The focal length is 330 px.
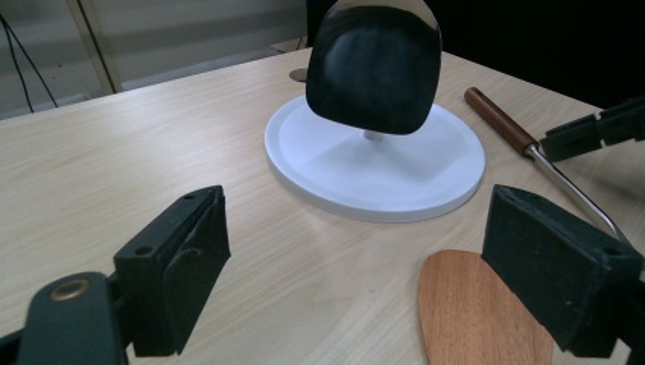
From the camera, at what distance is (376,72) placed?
0.226 m

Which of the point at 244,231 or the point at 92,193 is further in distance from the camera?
the point at 92,193

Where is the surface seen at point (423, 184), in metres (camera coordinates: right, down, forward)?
(0.082, 0.002, 0.270)

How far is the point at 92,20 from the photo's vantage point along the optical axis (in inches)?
44.05

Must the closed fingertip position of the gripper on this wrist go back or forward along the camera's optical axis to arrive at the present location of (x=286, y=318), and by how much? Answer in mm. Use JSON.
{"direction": "forward", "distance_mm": 77}

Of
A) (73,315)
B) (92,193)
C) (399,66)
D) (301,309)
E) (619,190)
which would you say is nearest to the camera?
(73,315)

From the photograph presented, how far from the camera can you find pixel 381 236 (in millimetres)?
240

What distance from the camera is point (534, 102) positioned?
1.370 ft

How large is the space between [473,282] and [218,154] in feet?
0.764

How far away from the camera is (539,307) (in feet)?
0.251

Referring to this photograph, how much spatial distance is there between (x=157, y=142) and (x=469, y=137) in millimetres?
304

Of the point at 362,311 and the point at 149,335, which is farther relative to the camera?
the point at 362,311

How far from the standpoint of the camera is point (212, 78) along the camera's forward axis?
426 millimetres

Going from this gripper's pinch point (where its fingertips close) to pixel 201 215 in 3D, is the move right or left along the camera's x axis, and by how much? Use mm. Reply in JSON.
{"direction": "left", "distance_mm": 40}

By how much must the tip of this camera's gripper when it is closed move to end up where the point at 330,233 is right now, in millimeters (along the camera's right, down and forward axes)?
(-4, 29, 127)

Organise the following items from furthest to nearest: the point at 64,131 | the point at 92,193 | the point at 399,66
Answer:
the point at 64,131, the point at 92,193, the point at 399,66

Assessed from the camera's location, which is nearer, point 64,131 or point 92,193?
point 92,193

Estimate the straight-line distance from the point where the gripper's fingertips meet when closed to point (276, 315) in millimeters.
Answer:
111

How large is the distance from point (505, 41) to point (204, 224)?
3.971ft

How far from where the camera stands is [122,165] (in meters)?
0.287

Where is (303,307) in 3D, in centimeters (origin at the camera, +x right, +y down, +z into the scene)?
(-1.2, 7.5, 19.6)

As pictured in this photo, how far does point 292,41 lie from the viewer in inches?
70.25

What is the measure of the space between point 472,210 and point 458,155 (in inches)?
2.39

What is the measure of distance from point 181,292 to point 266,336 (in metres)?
0.128

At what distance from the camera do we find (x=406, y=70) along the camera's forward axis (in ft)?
0.724

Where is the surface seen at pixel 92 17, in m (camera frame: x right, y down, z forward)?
(-0.786, -0.563, 1.114)

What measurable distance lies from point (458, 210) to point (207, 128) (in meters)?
0.250
